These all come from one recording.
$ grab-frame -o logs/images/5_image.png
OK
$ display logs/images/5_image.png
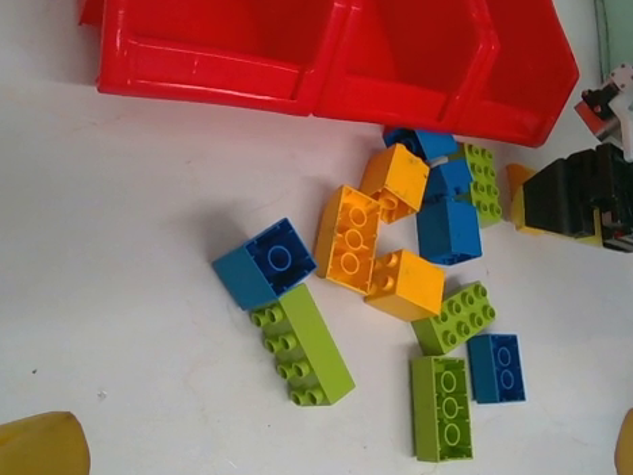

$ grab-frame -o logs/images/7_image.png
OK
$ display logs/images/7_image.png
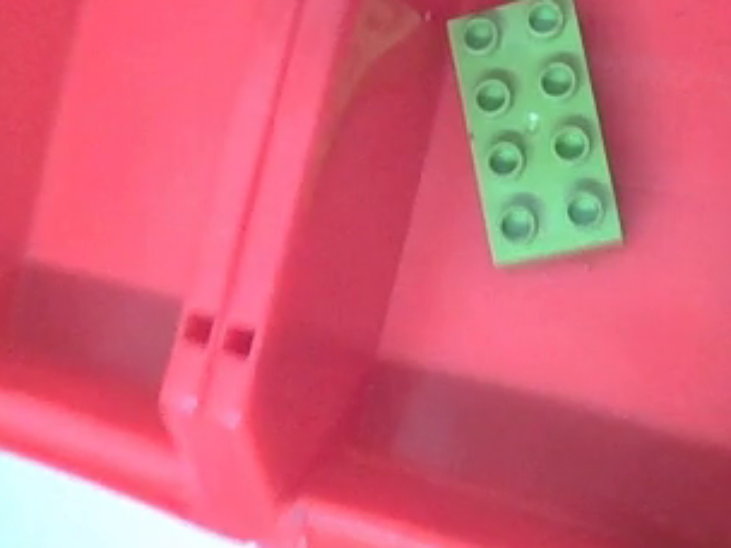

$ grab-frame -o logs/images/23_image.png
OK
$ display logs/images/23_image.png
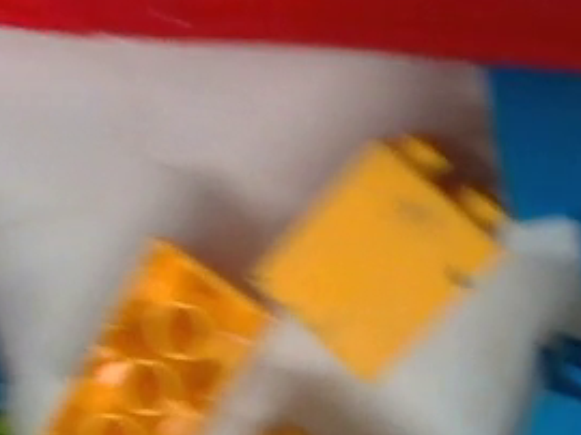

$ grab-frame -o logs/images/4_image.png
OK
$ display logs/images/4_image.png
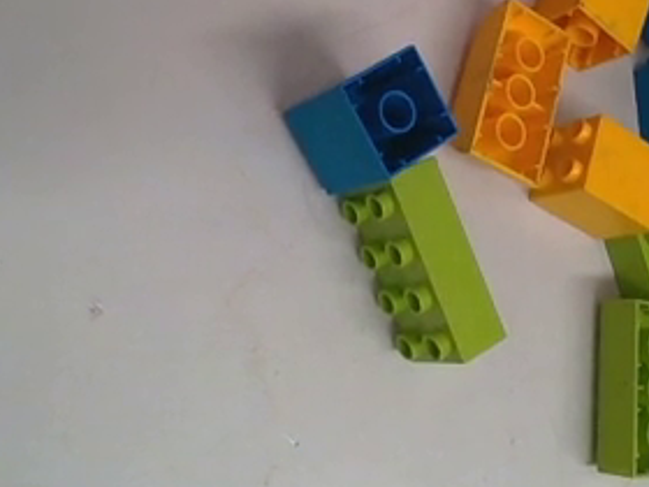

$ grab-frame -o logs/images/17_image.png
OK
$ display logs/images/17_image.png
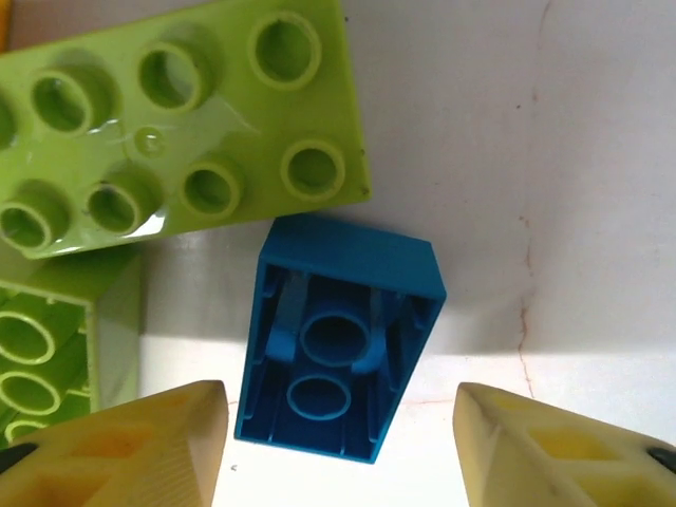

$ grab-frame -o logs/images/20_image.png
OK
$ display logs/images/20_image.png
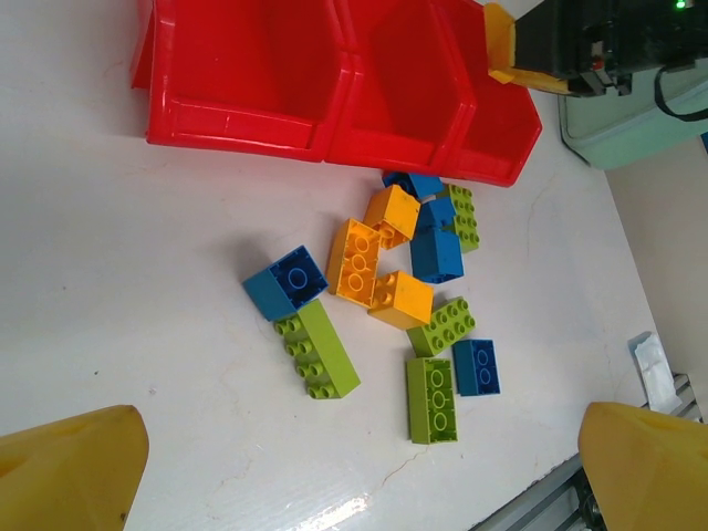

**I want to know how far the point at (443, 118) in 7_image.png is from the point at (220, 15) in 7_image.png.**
~77 mm

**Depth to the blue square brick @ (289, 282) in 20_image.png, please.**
~264 mm

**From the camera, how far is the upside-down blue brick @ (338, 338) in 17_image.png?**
~80 mm

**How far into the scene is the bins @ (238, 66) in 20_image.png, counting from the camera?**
~327 mm

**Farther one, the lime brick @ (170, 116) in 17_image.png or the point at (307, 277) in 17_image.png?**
the point at (307, 277) in 17_image.png

